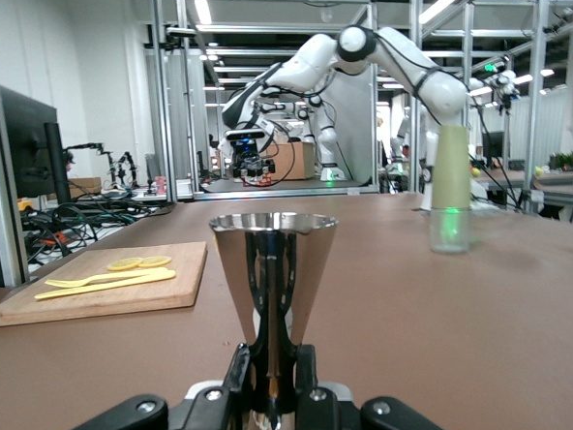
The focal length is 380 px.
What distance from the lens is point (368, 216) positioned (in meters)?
1.169

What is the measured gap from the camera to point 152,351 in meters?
0.371

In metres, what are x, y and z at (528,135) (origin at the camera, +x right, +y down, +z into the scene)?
(1.222, -0.403, 1.847)

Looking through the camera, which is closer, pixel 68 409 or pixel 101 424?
pixel 101 424

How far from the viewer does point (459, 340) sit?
360 mm

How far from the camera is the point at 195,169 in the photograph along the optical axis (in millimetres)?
2439

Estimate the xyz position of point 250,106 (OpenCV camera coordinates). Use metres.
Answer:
(-0.115, -0.346, 1.206)

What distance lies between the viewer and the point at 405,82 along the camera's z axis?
3.310ft

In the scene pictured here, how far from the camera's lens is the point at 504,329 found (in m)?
0.378

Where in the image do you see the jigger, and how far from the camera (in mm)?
(273, 269), 119 mm

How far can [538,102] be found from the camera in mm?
1809

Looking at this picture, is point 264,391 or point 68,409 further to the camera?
point 68,409

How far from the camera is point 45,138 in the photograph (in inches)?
49.90

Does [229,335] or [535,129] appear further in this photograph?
[535,129]

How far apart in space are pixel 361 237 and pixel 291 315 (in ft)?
2.463

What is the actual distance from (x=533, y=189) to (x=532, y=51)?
2.186 ft

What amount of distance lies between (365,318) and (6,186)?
0.537 m

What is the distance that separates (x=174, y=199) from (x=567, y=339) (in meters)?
1.642
